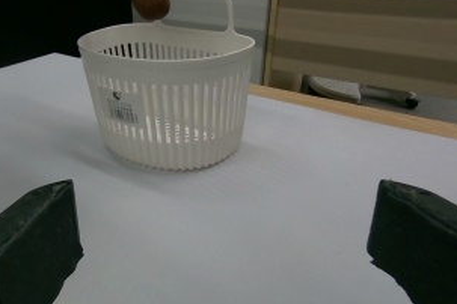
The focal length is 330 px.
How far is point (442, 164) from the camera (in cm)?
30.1
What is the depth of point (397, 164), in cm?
30.2
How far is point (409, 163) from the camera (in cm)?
30.5
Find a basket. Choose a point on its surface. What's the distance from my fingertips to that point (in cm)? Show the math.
Where the fingertips would meet: pixel (219, 191), depth ≈ 11.2 cm
Basket: pixel (169, 71), depth ≈ 24.0 cm
Ahead = object depth - fingertip depth = 24.0 - 11.2 = 12.8 cm
Right of the fingertips ≈ -2.7 cm
Down from the fingertips ≈ -8.1 cm
Total distance = √(ahead² + right² + down²) = √(12.8² + (-2.7)² + (-8.1)²) = 15.4 cm
